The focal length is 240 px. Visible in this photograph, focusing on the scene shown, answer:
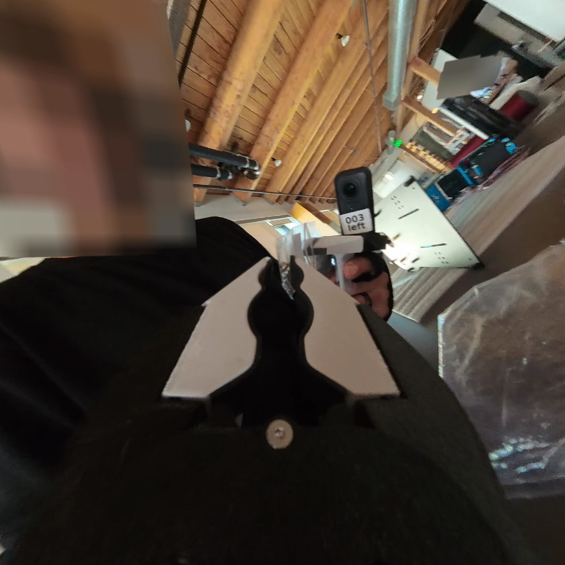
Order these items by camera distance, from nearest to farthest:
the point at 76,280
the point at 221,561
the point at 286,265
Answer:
the point at 221,561
the point at 286,265
the point at 76,280

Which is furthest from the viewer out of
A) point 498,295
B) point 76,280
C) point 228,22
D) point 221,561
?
point 228,22

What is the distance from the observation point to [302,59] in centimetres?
325.1

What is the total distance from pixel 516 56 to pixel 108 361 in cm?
772.3

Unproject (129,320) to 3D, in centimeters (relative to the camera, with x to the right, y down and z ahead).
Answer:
(-17.7, 4.4, 27.5)

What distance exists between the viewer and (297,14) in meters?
2.80

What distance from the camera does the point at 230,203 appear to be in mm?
4001

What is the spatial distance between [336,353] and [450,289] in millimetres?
281

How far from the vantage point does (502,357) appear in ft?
0.51

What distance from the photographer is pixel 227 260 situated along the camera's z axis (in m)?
0.38

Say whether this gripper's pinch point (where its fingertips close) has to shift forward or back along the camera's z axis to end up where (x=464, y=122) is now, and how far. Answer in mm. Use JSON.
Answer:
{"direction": "forward", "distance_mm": 426}

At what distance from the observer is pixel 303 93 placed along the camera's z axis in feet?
11.20

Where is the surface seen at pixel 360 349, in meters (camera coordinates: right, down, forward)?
(0.025, 0.021, 0.076)

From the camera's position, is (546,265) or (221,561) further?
(546,265)

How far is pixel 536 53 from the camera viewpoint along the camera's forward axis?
463.1 cm

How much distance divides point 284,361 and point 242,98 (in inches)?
124.10

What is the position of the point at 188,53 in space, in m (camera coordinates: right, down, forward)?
(-0.841, -2.044, 2.115)

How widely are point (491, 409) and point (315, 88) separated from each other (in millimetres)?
5345

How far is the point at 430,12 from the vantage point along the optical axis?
4.92 meters

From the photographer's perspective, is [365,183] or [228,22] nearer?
[365,183]

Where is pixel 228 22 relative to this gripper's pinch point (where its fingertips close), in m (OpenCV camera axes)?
(-0.512, -2.454, 2.099)

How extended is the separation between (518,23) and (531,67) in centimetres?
157.2

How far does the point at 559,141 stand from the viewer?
0.32 m

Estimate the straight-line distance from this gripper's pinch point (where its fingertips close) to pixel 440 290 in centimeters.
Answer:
24.9

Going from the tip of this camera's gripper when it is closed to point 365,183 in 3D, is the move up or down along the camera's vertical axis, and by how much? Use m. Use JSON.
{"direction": "up", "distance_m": 0.106}

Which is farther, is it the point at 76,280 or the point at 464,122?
the point at 464,122

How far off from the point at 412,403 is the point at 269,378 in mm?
249
